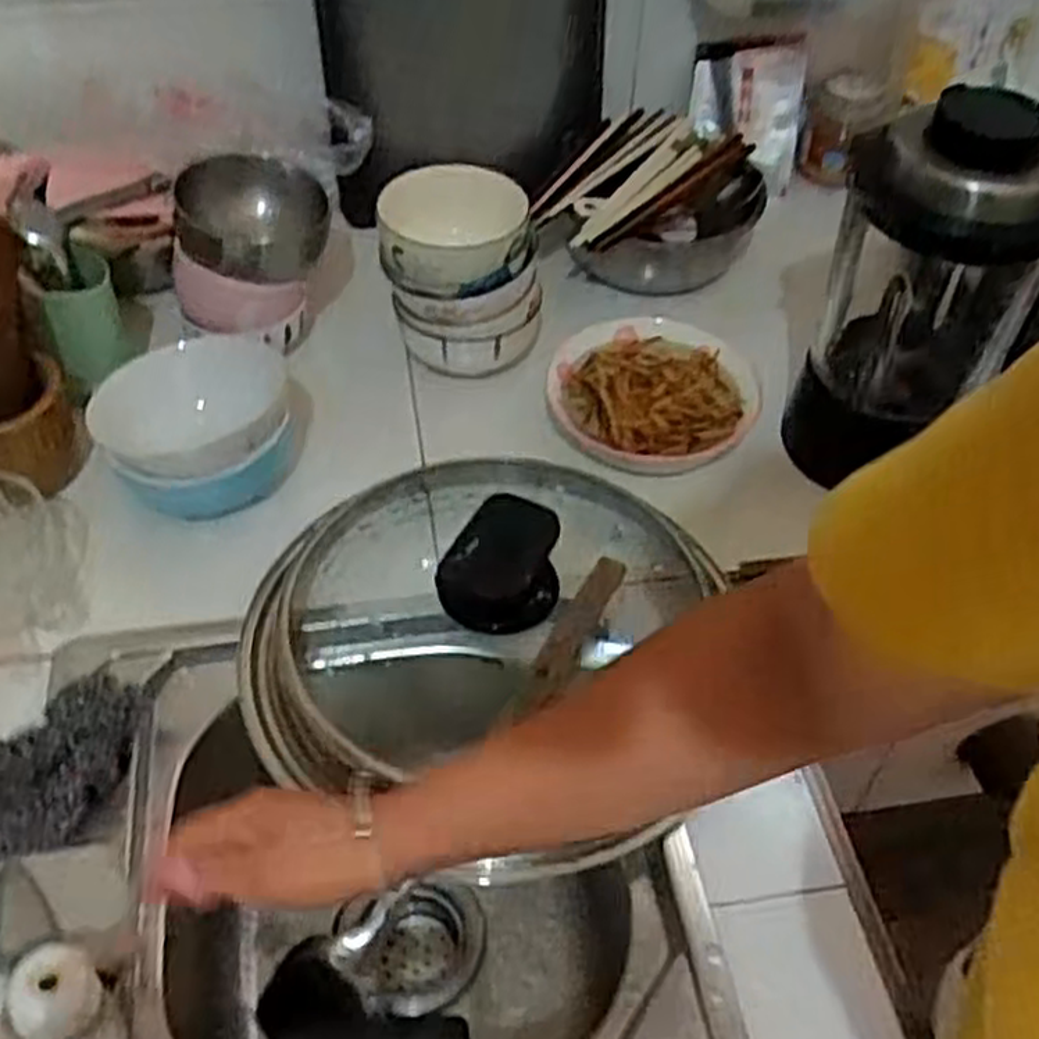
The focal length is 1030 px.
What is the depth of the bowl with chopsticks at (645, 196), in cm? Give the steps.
Endpoints: (737, 133), (607, 285)
Real size: about 19.8 cm
Apparent size = sqrt((737 - 607)^2 + (285 - 133)^2) = 200 px
Distance = focal length * real size / apparent size = 1030 * 19.8 / 200 = 102.0 cm
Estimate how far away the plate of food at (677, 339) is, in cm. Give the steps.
Endpoints: (545, 396), (761, 396)
Real size: about 18.0 cm
Apparent size = 761 - 545 = 216 px
Distance = focal length * real size / apparent size = 1030 * 18.0 / 216 = 85.8 cm
